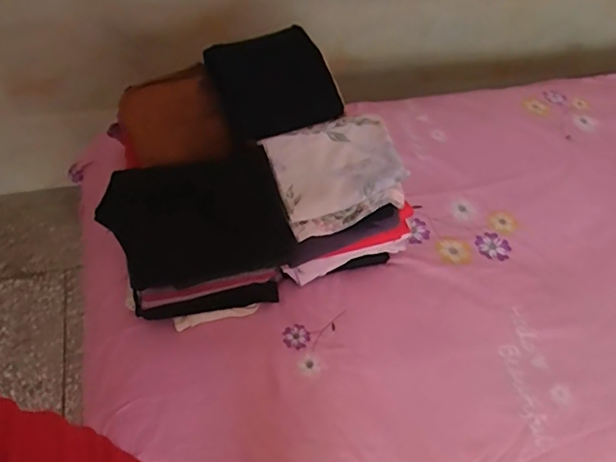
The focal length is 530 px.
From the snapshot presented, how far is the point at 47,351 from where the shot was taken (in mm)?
1355

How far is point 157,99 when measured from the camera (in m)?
0.884

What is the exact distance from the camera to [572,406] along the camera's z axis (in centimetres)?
85.7

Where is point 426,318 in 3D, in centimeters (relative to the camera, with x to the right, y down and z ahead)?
(20.7, 15.3, 93.6)

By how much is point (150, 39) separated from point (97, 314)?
2.376ft

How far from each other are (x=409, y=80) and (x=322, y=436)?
3.623 ft

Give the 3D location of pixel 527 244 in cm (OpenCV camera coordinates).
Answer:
(43.3, 2.7, 105.7)

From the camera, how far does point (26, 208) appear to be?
60.93 inches

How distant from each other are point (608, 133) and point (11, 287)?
154.9 cm

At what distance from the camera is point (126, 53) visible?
52.06 inches

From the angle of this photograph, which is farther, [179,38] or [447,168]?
[179,38]

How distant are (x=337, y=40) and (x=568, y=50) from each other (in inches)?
26.34

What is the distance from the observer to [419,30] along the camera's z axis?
1443mm

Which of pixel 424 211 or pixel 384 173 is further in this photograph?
pixel 424 211

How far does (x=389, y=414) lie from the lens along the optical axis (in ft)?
2.731

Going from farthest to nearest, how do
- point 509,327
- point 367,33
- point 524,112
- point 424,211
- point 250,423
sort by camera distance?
point 367,33 → point 524,112 → point 424,211 → point 509,327 → point 250,423

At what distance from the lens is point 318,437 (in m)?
0.801

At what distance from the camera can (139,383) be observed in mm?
810

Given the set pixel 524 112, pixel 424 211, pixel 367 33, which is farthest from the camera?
pixel 367 33

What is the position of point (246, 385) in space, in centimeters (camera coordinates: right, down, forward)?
(-9.5, 23.7, 81.7)

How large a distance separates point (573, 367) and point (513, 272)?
19.7 centimetres

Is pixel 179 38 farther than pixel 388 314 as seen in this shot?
Yes

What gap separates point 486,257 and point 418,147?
291 mm
